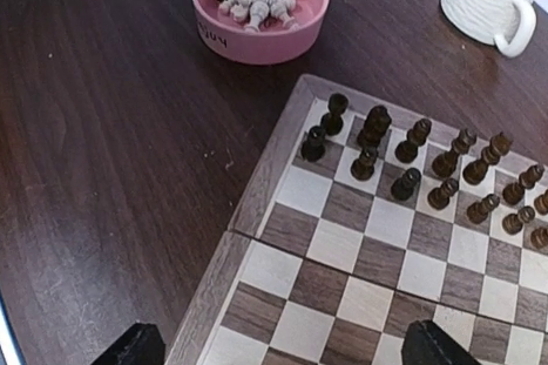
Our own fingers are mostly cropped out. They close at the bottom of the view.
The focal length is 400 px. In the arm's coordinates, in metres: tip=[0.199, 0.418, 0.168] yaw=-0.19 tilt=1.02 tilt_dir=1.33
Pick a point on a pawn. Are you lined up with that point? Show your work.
Pawn: at (405, 184)
Spot straight below the gripper: (267, 362)
Gap right in the image ≈ 0.090 m
Gap up in the image ≈ 0.106 m
Image right, in the arm's axes = (cos(yaw), sin(yaw)) = (cos(-0.19), sin(-0.19)) = (0.982, -0.189)
Image up, in the arm's axes = (-sin(yaw), cos(yaw)) = (0.189, 0.982)
Move = gap right × image right + gap up × image up = 0.090 × (0.982, -0.189) + 0.106 × (0.189, 0.982) = (0.108, 0.087) m
Goal = tip + move = (0.199, 0.418) + (0.108, 0.087) = (0.307, 0.505) m
Distance to move = √(0.108² + 0.087²) = 0.139 m
Lined up (within 0.02 m)? 0.139 ≥ 0.02, so no
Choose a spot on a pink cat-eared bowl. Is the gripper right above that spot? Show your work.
Pink cat-eared bowl: at (272, 46)
Spot straight below the gripper: (267, 362)
Gap right in the image ≈ 0.005 m
Gap up in the image ≈ 0.243 m
Image right, in the arm's axes = (cos(yaw), sin(yaw)) = (cos(-0.19), sin(-0.19)) = (0.982, -0.189)
Image up, in the arm's axes = (-sin(yaw), cos(yaw)) = (0.189, 0.982)
Move = gap right × image right + gap up × image up = 0.005 × (0.982, -0.189) + 0.243 × (0.189, 0.982) = (0.051, 0.238) m
Goal = tip + move = (0.199, 0.418) + (0.051, 0.238) = (0.250, 0.656) m
Distance to move = √(0.051² + 0.238²) = 0.243 m
Lined up (within 0.02 m)? 0.243 ≥ 0.02, so no
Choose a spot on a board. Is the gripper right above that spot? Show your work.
Board: at (324, 267)
Spot straight below the gripper: (267, 362)
Gap right in the image ≈ 0.036 m
Gap up in the image ≈ 0.059 m
Image right, in the arm's axes = (cos(yaw), sin(yaw)) = (cos(-0.19), sin(-0.19)) = (0.982, -0.189)
Image up, in the arm's axes = (-sin(yaw), cos(yaw)) = (0.189, 0.982)
Move = gap right × image right + gap up × image up = 0.036 × (0.982, -0.189) + 0.059 × (0.189, 0.982) = (0.047, 0.051) m
Goal = tip + move = (0.199, 0.418) + (0.047, 0.051) = (0.246, 0.469) m
Distance to move = √(0.047² + 0.051²) = 0.069 m
Lined up (within 0.02 m)? 0.069 ≥ 0.02, so no
